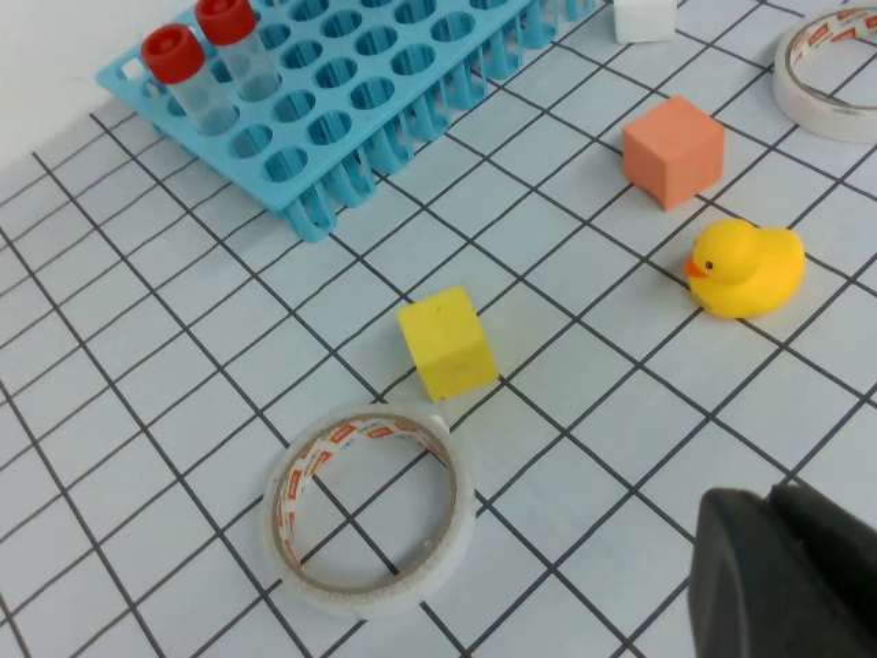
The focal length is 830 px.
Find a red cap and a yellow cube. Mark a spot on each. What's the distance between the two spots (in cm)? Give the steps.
Red cap: at (171, 51), depth ≈ 43.3 cm
Yellow cube: at (443, 329), depth ≈ 37.5 cm
Difference across the image ≈ 20.0 cm
Depth difference = 43.3 - 37.5 = 5.8 cm
Straight-line distance = √(difference across the image² + depth difference²) = √(20.0² + 5.8²) = 20.8 cm
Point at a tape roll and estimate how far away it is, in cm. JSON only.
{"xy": [333, 435], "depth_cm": 38.2}
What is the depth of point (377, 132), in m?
0.46
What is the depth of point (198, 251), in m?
0.49
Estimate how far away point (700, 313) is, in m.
0.40
